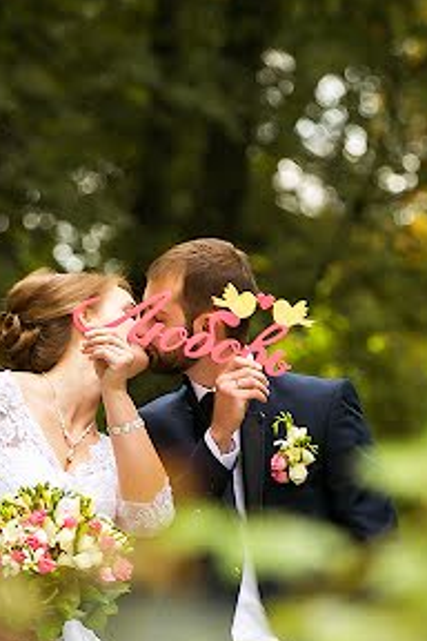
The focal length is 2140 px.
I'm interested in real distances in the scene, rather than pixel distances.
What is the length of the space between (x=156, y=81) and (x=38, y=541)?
369 inches

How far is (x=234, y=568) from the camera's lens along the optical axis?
1.36 metres

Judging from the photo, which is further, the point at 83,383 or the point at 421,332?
the point at 421,332

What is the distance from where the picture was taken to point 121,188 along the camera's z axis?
14.8 meters

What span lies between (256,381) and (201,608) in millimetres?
443

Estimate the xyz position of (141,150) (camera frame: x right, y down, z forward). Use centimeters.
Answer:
(-51, -120, 1513)

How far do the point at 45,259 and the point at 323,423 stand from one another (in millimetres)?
9467

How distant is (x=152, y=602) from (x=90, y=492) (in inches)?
22.0

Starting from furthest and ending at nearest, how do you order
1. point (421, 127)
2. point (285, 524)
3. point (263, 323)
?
point (421, 127) → point (263, 323) → point (285, 524)

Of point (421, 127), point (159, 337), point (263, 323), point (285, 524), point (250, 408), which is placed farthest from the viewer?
point (421, 127)

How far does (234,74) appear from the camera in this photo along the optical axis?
14378 millimetres

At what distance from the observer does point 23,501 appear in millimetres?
4599

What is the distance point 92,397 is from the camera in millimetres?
5127

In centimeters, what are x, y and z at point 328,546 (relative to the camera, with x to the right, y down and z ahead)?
(7, 14, 136)

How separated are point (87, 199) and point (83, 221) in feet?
0.78

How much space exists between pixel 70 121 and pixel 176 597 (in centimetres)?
935

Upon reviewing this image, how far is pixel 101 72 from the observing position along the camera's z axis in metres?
14.5

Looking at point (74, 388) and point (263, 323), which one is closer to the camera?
point (74, 388)

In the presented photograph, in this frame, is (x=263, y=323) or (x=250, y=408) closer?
(x=250, y=408)

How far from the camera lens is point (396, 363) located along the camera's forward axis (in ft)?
49.5

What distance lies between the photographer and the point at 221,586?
4.48 m

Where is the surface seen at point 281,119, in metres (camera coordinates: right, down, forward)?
(0.47, -1.39, 14.77)

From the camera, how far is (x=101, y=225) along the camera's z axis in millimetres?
13693
